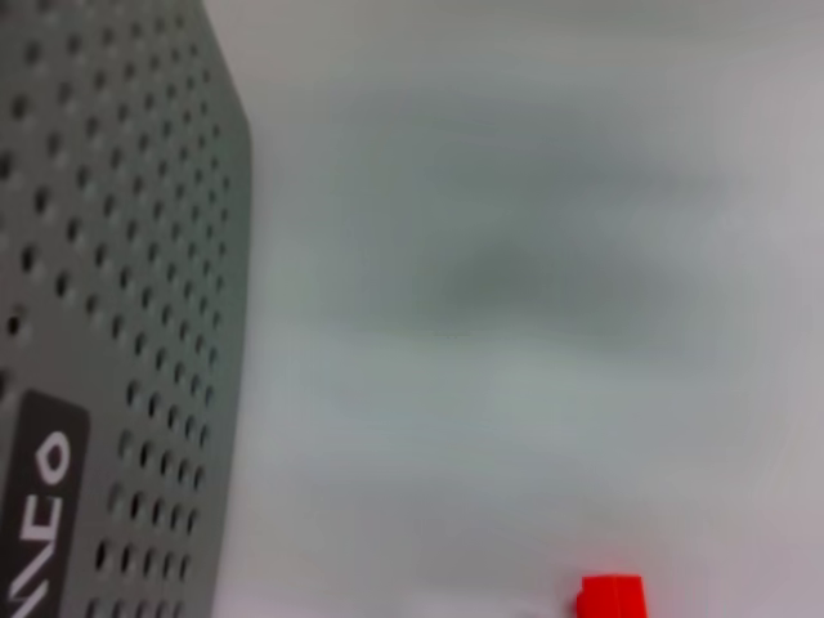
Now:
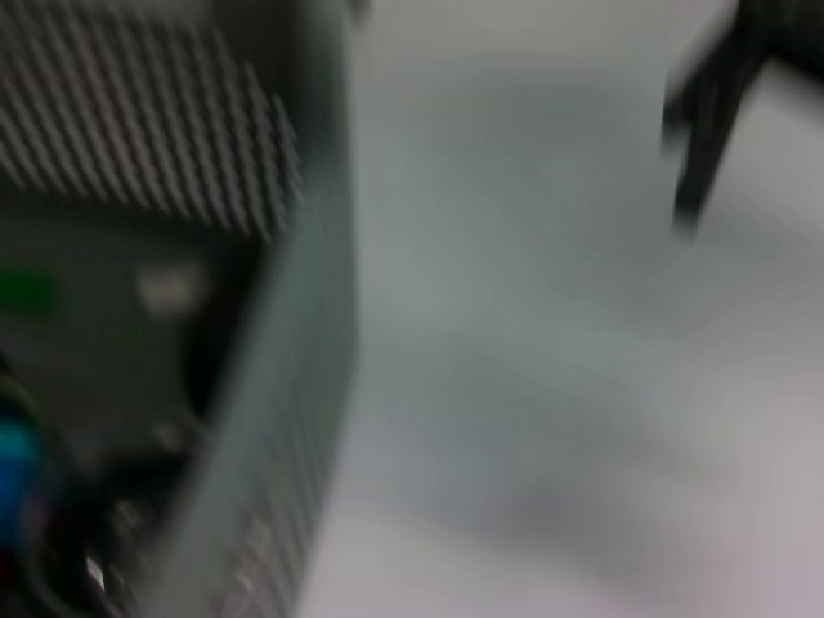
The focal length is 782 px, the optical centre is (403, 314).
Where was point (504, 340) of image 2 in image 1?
[447, 71]
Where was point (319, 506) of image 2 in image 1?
[227, 357]
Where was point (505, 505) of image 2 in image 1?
[486, 292]
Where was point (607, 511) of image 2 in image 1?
[622, 269]
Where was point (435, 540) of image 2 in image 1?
[403, 357]
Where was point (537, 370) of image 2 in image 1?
[499, 101]
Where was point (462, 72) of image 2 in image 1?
out of view
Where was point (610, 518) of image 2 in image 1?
[628, 276]
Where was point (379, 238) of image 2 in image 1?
out of view
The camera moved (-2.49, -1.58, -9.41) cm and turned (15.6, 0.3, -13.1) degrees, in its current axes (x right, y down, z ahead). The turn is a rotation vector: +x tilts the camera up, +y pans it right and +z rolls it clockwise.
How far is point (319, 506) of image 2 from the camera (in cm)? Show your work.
Match in image 1: (227, 357)
Lens distortion: small
Corrected for the turn = (227, 357) rotated by (-15.6, -0.3, 13.1) degrees = (184, 533)
Disparity in x = 184 - 319 = -135 px
Pixels from centre = 184 - 403 = -219 px
Depth = (focal length * move right - pixels from centre * move ahead) / disparity = (782 * (-2.49) - (-219) * (-9.41)) / (-135) = (-1947.18 - 2060.79) / (-135) = -4007.97 / (-135) = 29.7 cm
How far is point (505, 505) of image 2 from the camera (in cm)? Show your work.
Match in image 1: (486, 292)
Lens distortion: small
Corrected for the turn = (486, 292) rotated by (-15.6, -0.3, 13.1) degrees = (463, 527)
Disparity in x = 463 - 505 = -42 px
Pixels from centre = 463 - 403 = 60 px
Depth = (focal length * move right - pixels from centre * move ahead) / disparity = (782 * (-2.49) - 60 * (-9.41)) / (-42) = (-1947.18 - (-564.6)) / (-42) = -1382.58 / (-42) = 32.9 cm
